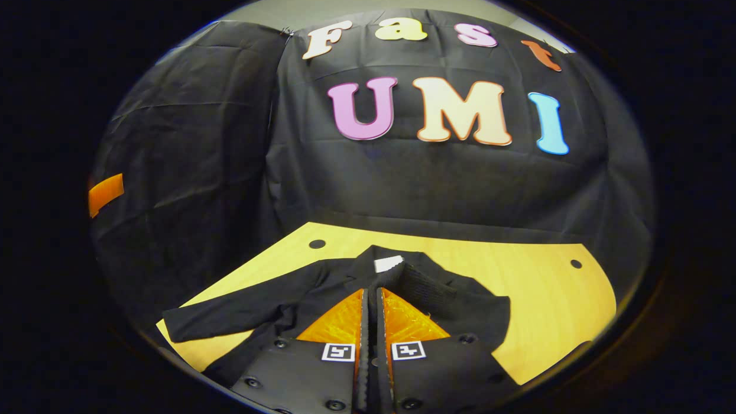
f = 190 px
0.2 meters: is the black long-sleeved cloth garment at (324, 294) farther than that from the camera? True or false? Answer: true
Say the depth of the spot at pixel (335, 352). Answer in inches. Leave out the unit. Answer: 2.2
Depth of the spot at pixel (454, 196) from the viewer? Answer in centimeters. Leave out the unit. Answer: 67.9
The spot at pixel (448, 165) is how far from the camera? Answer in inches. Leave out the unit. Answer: 25.8
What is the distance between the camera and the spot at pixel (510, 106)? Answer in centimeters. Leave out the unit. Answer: 49.1
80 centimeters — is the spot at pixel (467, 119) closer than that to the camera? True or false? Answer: true
